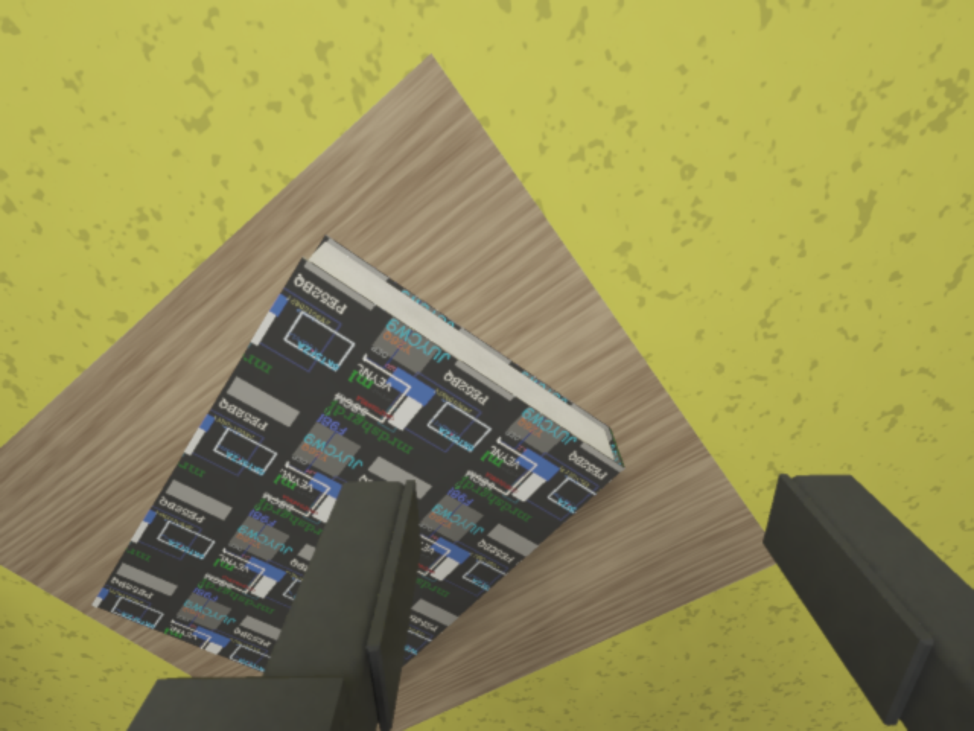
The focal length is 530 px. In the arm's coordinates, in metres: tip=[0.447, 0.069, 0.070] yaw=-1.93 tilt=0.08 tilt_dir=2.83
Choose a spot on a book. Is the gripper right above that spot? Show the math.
Book: at (334, 422)
Spot straight below the gripper: (545, 318)
Offset right in the picture: about -0.079 m
Offset up in the picture: about -0.028 m
Picture right, in the arm's axes = (cos(yaw), sin(yaw)) = (cos(-1.93), sin(-1.93)) = (-0.352, -0.936)
Picture up, in the arm's axes = (-sin(yaw), cos(yaw)) = (0.936, -0.352)
Move = offset right * picture right + offset up * picture up = -0.079 * (-0.352, -0.936) + (-0.028) * (0.936, -0.352) = (0.002, 0.084) m
Target = tip + move = (0.447, 0.069) + (0.002, 0.084) = (0.449, 0.153) m
Length of the move = sqrt(0.002^2 + 0.084^2) = 0.084 m
Lined up (within 0.02 m)? 0.084 >= 0.02, so no
